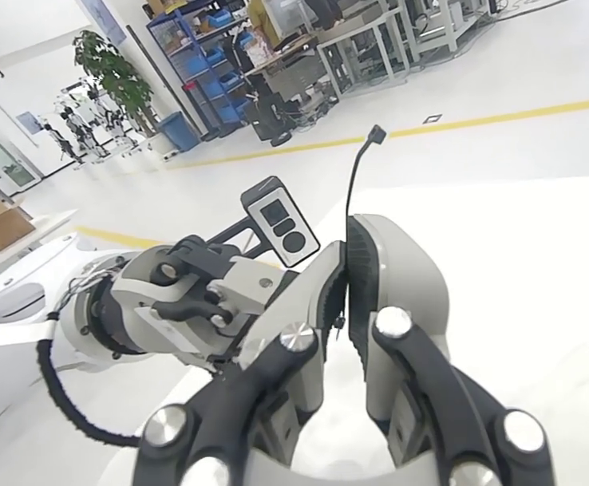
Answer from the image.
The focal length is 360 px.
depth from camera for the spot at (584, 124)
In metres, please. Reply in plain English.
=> The spot at (584, 124) has a depth from the camera of 1.549 metres.
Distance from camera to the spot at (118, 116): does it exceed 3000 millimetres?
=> yep
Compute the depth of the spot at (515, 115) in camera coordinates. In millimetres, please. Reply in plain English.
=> From the lens, the spot at (515, 115) is about 1931 millimetres away.
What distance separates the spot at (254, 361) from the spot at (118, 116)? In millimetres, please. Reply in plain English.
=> The spot at (254, 361) and the spot at (118, 116) are 6994 millimetres apart.
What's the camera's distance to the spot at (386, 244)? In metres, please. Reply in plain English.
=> The spot at (386, 244) has a depth from the camera of 0.099 metres.
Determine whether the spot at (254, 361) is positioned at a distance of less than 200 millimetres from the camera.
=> yep
